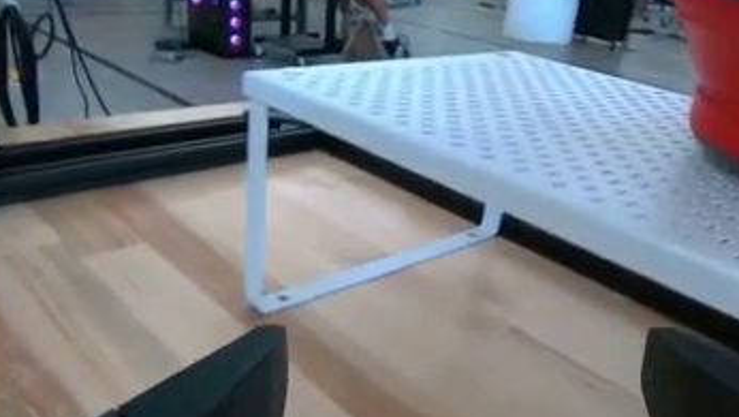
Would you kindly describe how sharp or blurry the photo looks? Somewhat soft and blurry
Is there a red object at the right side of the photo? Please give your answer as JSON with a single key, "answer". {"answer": "yes"}
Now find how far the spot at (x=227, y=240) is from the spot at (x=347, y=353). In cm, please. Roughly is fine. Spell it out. Fifteen centimetres
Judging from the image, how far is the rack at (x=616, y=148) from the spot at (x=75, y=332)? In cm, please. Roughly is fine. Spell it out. Twenty-eight centimetres
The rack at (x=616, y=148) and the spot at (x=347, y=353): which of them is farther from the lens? The spot at (x=347, y=353)
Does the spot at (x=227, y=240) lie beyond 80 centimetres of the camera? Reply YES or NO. NO
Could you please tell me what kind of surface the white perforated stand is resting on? A wooden tabletop
